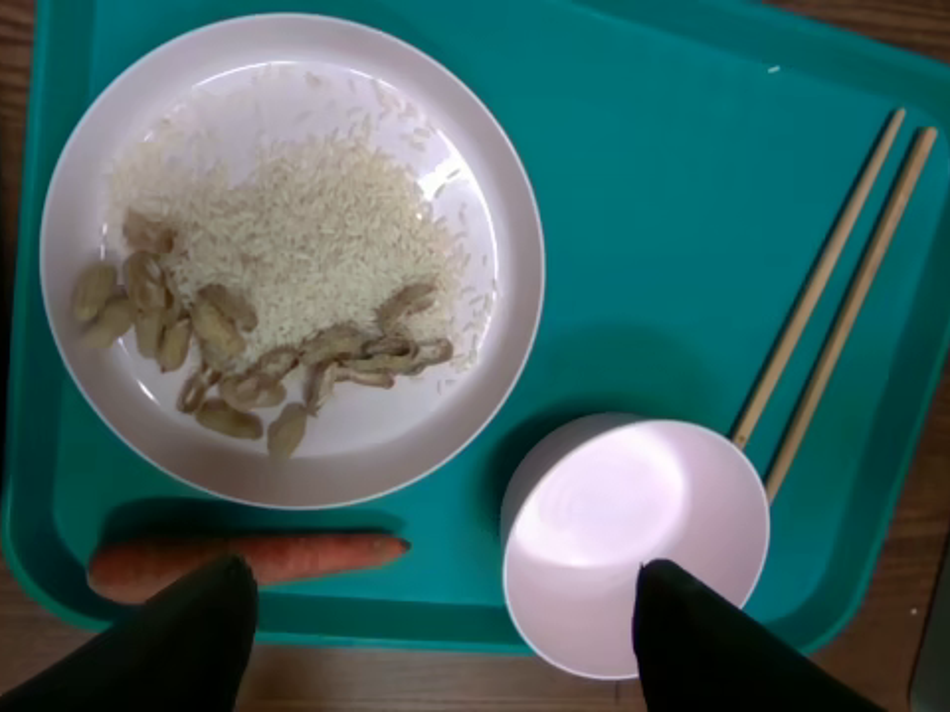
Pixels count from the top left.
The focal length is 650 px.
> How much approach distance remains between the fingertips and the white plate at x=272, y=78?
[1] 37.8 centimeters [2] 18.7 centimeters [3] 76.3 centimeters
[2]
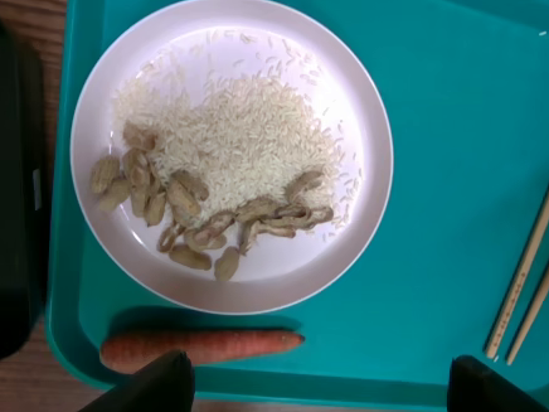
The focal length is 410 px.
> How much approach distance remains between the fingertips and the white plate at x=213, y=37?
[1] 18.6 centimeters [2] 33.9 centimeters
[1]
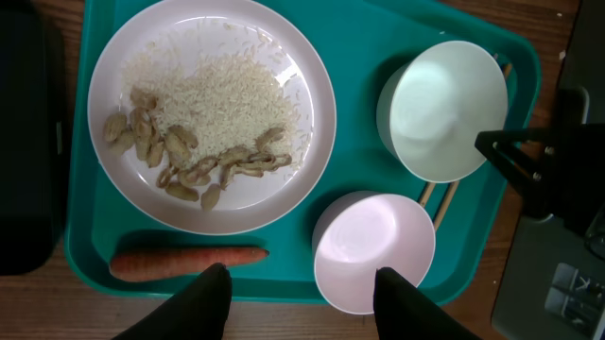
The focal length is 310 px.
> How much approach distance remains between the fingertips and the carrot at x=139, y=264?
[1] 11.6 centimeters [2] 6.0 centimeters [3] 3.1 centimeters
[1]
